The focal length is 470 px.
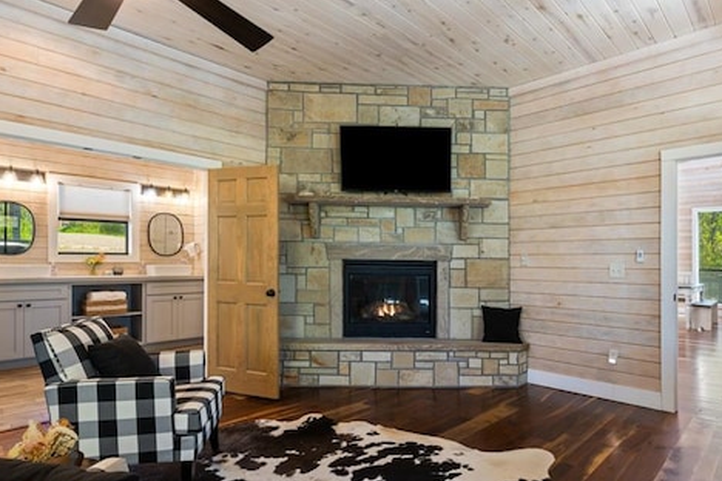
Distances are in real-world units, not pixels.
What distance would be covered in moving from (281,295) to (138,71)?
2301mm

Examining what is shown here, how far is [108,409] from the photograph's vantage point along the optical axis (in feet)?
7.92

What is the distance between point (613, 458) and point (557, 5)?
9.93 ft

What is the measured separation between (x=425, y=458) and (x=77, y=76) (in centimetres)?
373

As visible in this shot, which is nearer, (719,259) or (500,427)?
(500,427)

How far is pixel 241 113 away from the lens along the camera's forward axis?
479 cm

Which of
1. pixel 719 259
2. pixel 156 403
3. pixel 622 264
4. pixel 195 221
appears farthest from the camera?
pixel 719 259

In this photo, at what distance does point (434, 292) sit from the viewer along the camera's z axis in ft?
15.6

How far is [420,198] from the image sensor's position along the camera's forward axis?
4.57 m

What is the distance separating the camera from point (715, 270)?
29.3ft

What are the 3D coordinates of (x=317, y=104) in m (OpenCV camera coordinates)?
(-0.43, -1.36, 4.87)

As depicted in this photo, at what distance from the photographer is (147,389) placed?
2423 millimetres

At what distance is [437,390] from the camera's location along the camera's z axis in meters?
4.33

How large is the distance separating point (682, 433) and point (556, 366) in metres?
1.31

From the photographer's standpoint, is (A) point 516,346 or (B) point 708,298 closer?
(A) point 516,346

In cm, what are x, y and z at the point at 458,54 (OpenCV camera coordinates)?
(85, -159, 409)

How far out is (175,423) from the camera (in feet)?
7.95

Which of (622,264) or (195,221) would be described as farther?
(195,221)

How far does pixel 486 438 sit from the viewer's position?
3.12 metres

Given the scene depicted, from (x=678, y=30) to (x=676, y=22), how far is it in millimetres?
134

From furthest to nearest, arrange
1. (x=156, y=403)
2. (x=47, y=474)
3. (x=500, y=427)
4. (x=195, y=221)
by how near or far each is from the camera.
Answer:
(x=195, y=221) > (x=500, y=427) > (x=156, y=403) > (x=47, y=474)

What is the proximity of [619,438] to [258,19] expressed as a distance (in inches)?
157

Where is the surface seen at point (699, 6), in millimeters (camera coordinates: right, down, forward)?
(2342, -1608, 3181)
